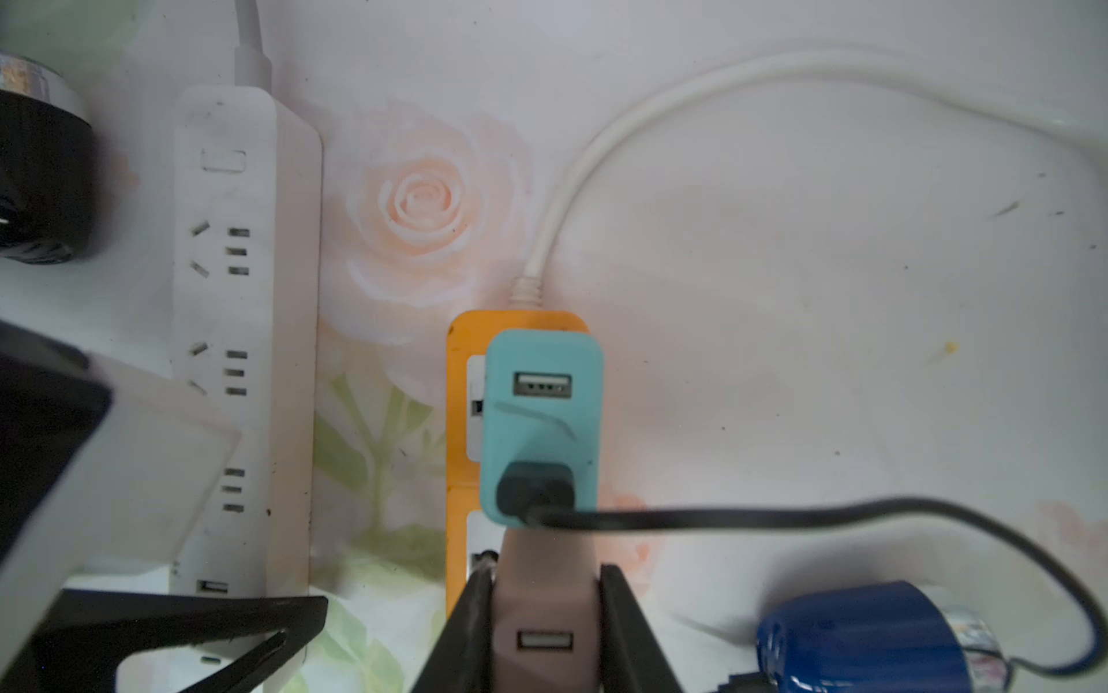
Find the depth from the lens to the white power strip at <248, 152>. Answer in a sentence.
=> The white power strip at <248, 152> sits about 14.1cm away.
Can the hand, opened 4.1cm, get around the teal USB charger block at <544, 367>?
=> Yes.
